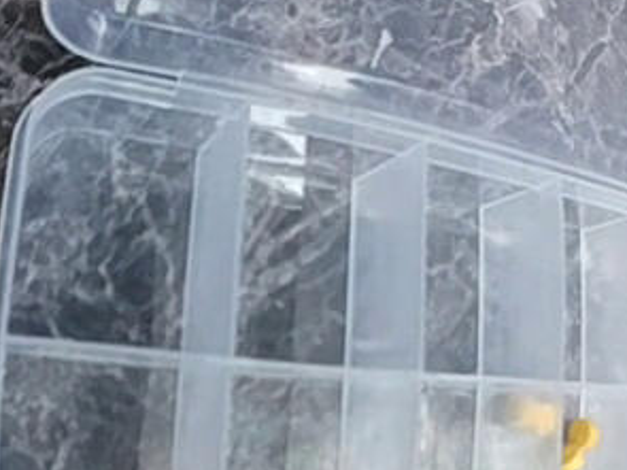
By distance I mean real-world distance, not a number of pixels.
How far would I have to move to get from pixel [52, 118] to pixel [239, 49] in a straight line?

Approximately 3.2 cm.

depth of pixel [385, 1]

That's 12.4 cm.

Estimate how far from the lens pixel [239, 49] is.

10.9 cm.

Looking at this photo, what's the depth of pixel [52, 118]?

Approximately 9.1 cm.

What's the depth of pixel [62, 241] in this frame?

It's about 9.2 cm away.

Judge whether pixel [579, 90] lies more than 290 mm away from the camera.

no

